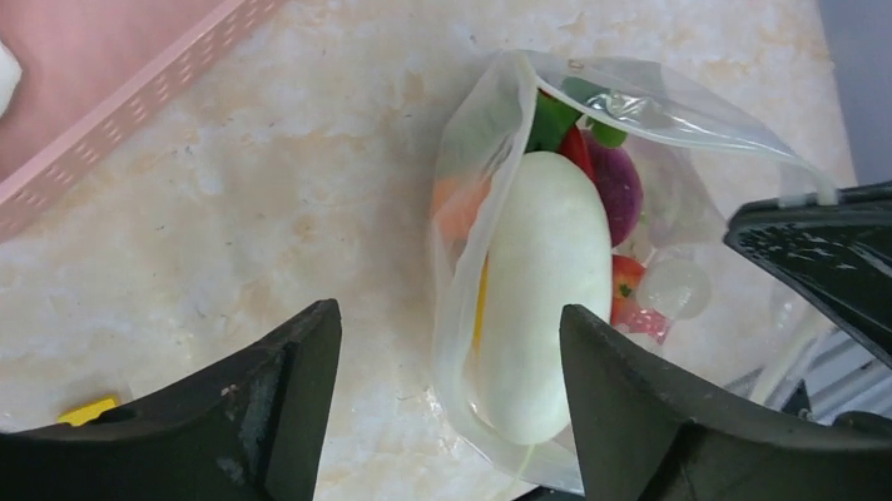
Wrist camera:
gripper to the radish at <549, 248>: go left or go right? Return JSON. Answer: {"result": "right"}
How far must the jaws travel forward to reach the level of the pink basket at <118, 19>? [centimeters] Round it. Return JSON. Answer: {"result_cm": 19}
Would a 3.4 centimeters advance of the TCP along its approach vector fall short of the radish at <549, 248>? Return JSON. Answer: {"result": true}
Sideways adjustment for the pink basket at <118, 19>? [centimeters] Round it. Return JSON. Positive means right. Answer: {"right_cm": -17}
